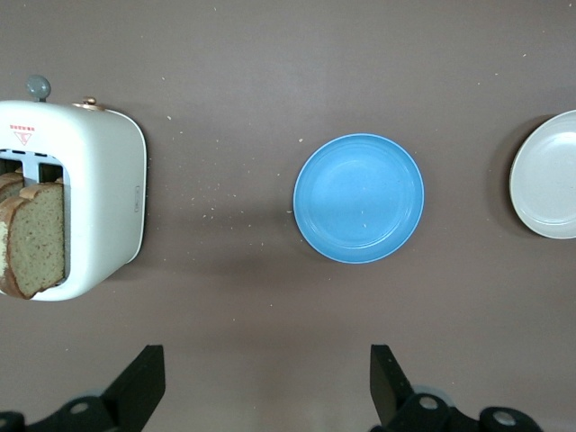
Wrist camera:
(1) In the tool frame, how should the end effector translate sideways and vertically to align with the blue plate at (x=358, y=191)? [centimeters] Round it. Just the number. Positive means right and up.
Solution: +11, +7
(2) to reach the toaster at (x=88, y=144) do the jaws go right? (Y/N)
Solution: N
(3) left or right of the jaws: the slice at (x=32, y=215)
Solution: left
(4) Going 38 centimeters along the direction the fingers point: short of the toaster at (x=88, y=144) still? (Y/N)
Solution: N
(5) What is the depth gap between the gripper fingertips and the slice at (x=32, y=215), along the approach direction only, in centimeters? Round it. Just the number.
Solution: 17
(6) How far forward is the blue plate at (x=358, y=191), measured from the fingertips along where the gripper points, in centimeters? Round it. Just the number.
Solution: 39
